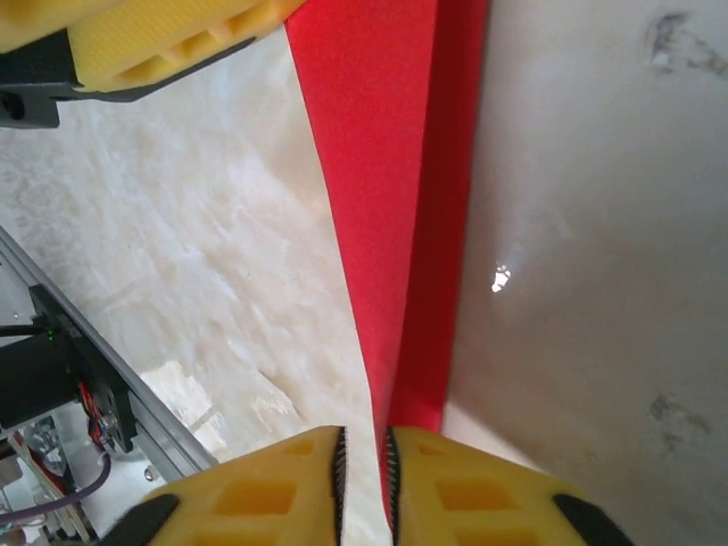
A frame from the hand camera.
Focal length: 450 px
The spot at column 446, row 418 is how far from the camera? In millimeters, please. Answer in a sentence. -> The distance from the camera to the spot at column 446, row 418 is 106mm.
Tell me the distance between the camera and the spot at column 188, row 320. In millimeters, please. Answer in a sentence. -> The z-distance from the camera to the spot at column 188, row 320 is 197mm.
Estimate the camera's range to the spot at column 373, row 274. In millimeters, please. Answer in a sentence. -> The spot at column 373, row 274 has a depth from the camera of 104mm.
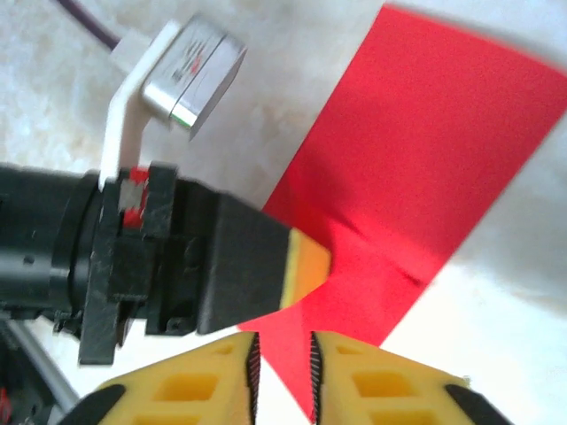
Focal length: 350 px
The spot at column 262, row 69 is how far from the camera? In millimeters, please. Answer in a sentence. -> The distance from the camera to the spot at column 262, row 69 is 209mm.
Tell me the distance between the camera and the spot at column 274, row 208. In millimeters, please. Answer in a sentence. -> The z-distance from the camera to the spot at column 274, row 208 is 201mm.
Estimate the camera's range to the spot at column 465, row 205. In millimeters, please. Answer in a sentence. -> The spot at column 465, row 205 has a depth from the camera of 150mm.
